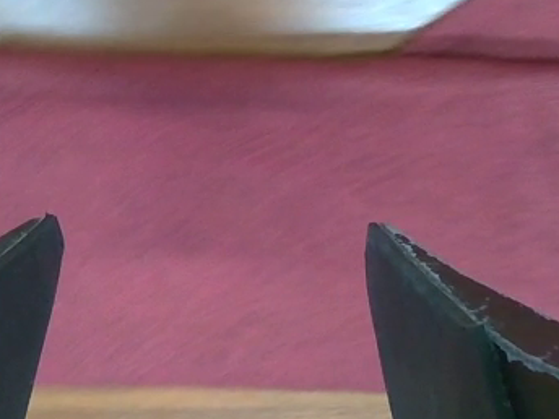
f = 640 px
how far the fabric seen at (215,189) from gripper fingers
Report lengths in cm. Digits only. 8.5
